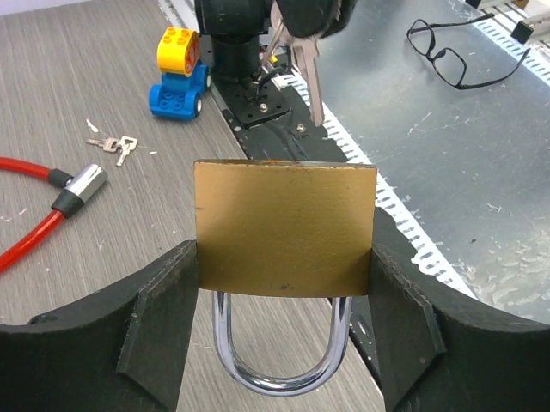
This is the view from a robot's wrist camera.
- How does the small silver key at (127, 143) compare with the steel shackle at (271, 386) in distance from the camera? Answer farther or closer.
= farther
- On screen, must the brass padlock move down or up to reach the small silver key?
= up
- With an aperture of 5 centimetres, is the gripper too narrow for the brass padlock?
= Yes.
- Quick one: in the image, is the small silver key right of the brass padlock or left of it?
= left
- The small silver key stays put while the brass padlock is moved to it. Is that move closer to the camera or farther from the camera?
= farther
- Compared with the steel shackle, is the small silver key further right or left in the photo?
= left
